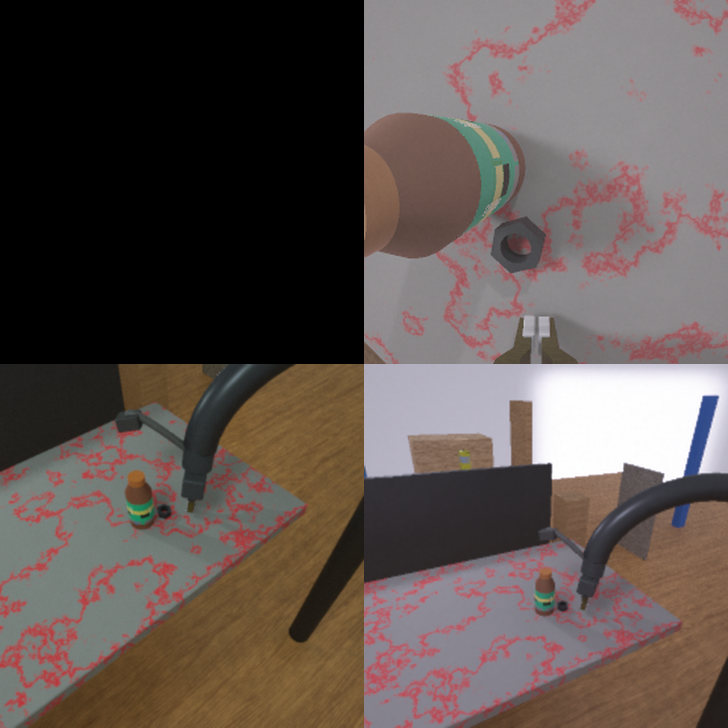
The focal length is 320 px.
In this photo, does the bottle seen at (x=401, y=187) lie less than 0.17 metres from the point the shot was taken from?
(A) No
(B) Yes
Answer: B
Length of the straight line joining the nut seen at (x=513, y=258) and pixel (x=418, y=7)?
(A) 0.258 metres
(B) 0.165 metres
(C) 0.404 metres
Answer: B
In this picture, how far from the camera is the nut seen at (x=513, y=258)?
(A) 0.372 metres
(B) 0.169 metres
Answer: B
What depth would a depth sensor at the camera report for pixel (x=507, y=314)?
(A) 0.054 metres
(B) 0.081 metres
(C) 0.183 metres
(D) 0.122 metres
Answer: C
What's the depth to pixel (x=398, y=119)?
(A) 0.087 metres
(B) 0.167 metres
Answer: A
Guess how far pixel (x=456, y=274) is from the lens.
(A) 0.055 metres
(B) 0.101 metres
(C) 0.184 metres
Answer: C
Find the distance between pixel (x=575, y=259) and the camera.
(A) 0.357 metres
(B) 0.743 metres
(C) 0.082 metres
(D) 0.171 metres
Answer: D
What's the z-distance of pixel (x=464, y=43) from the camera?
(A) 0.083 metres
(B) 0.166 metres
Answer: B
